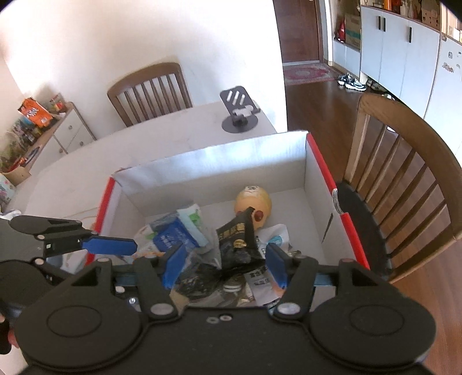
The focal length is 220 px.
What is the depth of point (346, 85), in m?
1.83
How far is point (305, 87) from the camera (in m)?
1.98
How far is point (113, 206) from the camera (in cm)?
26.7
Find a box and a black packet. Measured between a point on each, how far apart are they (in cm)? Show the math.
Box: at (350, 33), depth ≈ 154.4 cm
Black packet: at (241, 257), depth ≈ 20.3 cm
Gap across the image ≈ 230.9 cm
Depth gap = 154.4 − 20.3 = 134.1 cm
Straight-line distance = √(gap across the image² + depth gap²) = √(230.9² + 134.1²) = 267.0 cm
